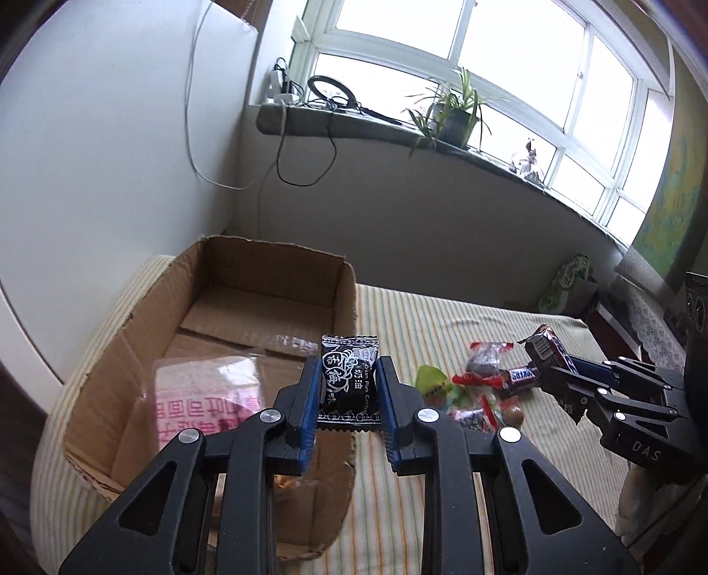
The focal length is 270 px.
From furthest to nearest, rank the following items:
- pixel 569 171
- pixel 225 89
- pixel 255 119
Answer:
pixel 569 171
pixel 255 119
pixel 225 89

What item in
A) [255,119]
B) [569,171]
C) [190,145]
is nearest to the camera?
[190,145]

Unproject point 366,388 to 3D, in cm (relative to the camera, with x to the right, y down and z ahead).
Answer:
(0.8, 4.1, 11.5)

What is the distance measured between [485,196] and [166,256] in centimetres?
74.0

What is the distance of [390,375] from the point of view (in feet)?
0.350

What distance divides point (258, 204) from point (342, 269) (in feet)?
1.570

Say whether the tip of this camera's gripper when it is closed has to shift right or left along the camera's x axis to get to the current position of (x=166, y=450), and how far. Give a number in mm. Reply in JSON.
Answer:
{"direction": "left", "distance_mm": 55}

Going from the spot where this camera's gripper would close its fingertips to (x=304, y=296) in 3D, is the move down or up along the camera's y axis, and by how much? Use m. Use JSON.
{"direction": "up", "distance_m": 0.033}

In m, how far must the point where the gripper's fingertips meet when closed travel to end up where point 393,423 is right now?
0.053

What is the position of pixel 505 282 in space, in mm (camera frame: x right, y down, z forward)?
(535, -41, 821)

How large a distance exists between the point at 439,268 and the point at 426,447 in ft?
2.496

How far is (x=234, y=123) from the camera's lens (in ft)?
1.571

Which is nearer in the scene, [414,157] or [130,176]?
[130,176]

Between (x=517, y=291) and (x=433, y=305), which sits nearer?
(x=433, y=305)

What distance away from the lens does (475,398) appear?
0.786 feet

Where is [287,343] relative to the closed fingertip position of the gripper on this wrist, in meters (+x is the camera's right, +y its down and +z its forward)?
(-0.058, 0.010, 0.118)

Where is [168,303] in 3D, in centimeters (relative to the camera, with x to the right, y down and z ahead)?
(-16.4, 0.8, 20.8)

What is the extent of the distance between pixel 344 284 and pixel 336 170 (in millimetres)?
442

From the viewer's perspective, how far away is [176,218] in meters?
0.370

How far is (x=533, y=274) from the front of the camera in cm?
79.9

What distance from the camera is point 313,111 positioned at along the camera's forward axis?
51.8cm

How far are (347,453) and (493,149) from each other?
1.595 m

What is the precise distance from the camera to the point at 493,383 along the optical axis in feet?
0.762

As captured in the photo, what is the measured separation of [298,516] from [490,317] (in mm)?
351

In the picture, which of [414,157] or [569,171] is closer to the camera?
[414,157]

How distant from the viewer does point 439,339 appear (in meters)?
0.306

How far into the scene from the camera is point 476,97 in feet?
1.657
